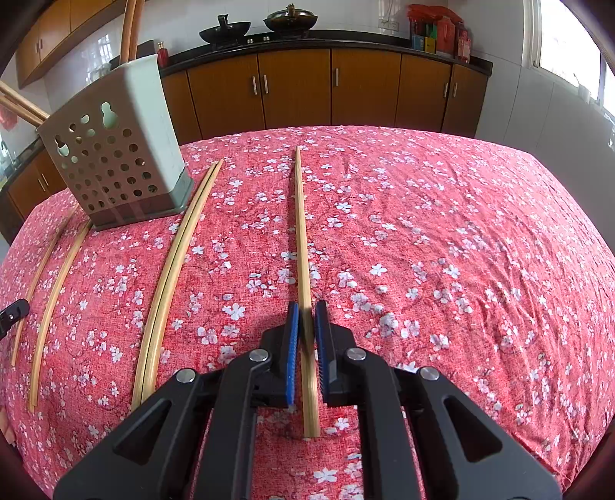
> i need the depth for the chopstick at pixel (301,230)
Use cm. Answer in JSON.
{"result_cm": 16.7}
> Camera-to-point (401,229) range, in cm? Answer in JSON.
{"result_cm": 17.4}
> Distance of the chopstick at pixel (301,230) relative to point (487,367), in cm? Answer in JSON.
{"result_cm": 15.6}
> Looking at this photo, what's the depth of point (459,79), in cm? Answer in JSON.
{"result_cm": 100.1}
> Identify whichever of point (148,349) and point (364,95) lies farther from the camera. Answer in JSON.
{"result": "point (364,95)"}
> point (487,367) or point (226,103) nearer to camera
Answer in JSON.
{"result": "point (487,367)"}
